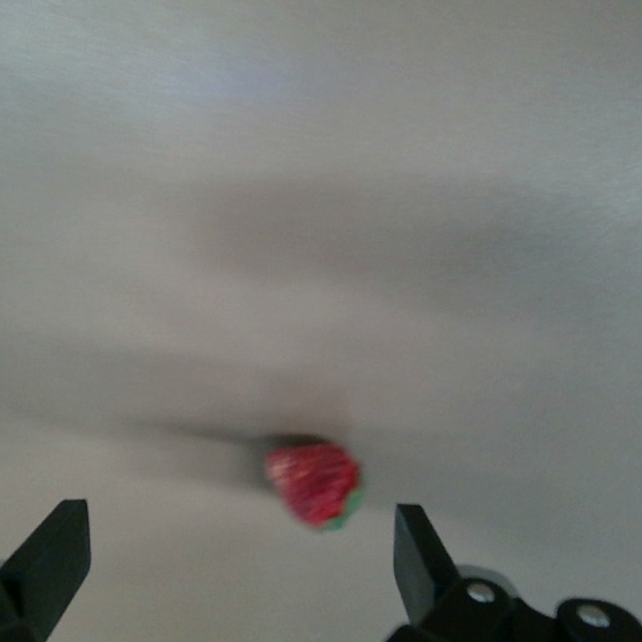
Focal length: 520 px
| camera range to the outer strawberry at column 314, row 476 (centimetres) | 18.8 |
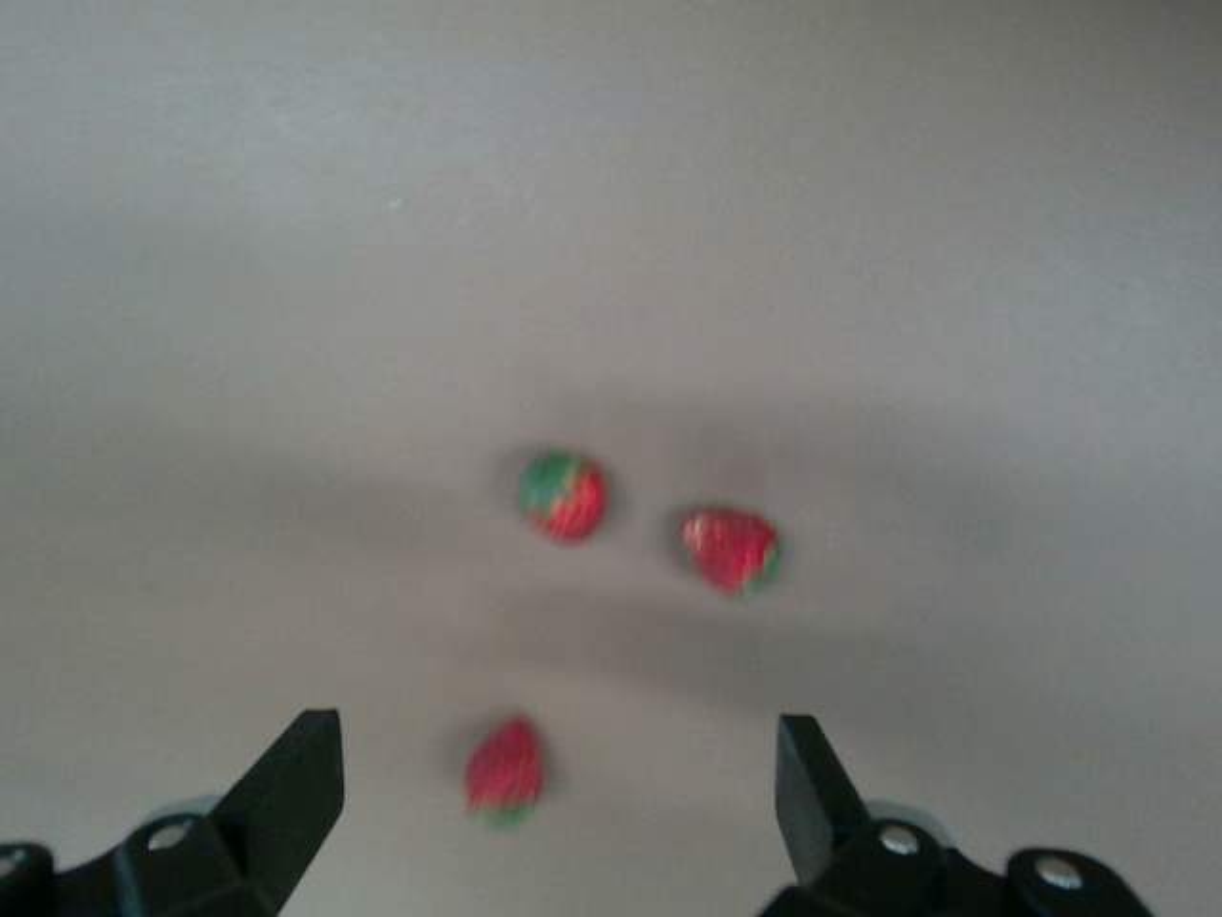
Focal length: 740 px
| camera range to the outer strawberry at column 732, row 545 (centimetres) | 26.4 |
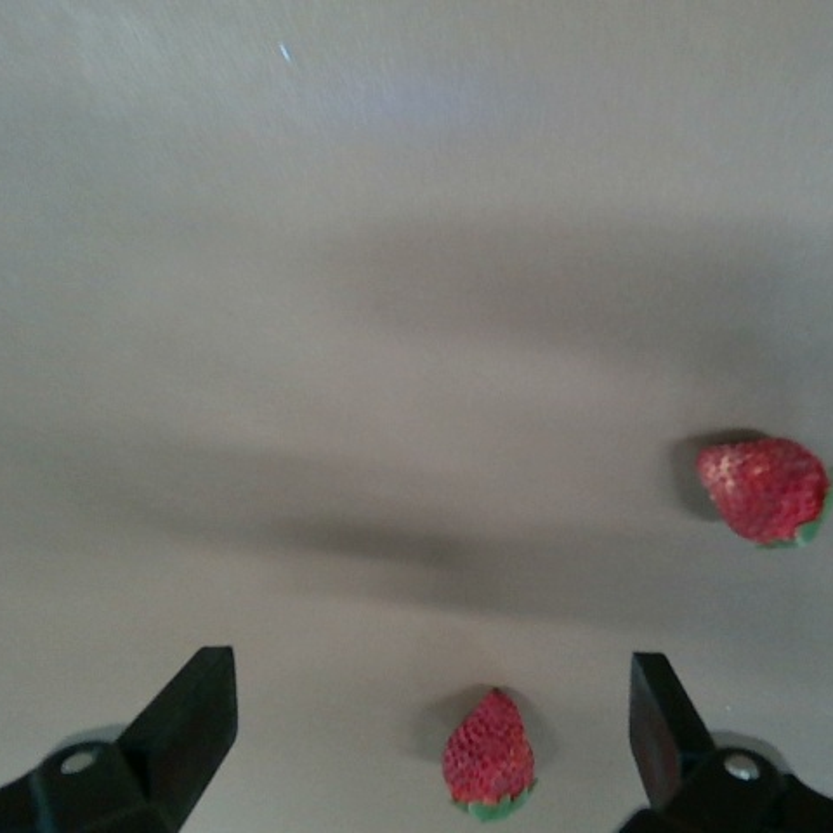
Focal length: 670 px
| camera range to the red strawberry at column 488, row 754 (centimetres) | 21.9 |
